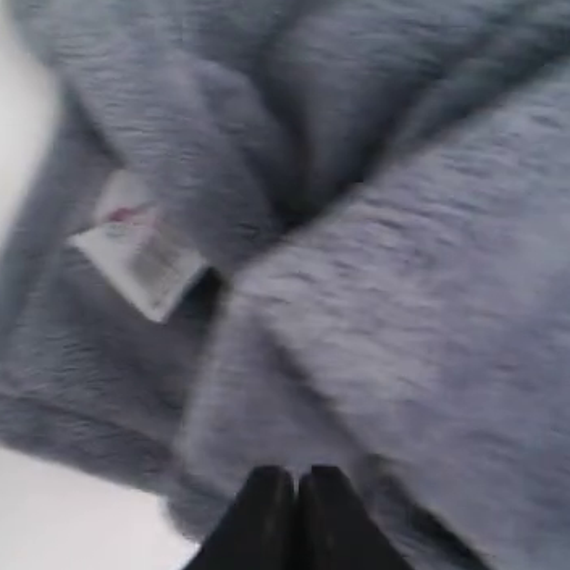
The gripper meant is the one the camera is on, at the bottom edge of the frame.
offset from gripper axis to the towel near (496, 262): right: 30 millimetres, up: 43 millimetres
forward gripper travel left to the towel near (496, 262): 15 millimetres
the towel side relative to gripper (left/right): right
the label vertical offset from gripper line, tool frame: up: 18 millimetres
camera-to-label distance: 227 millimetres
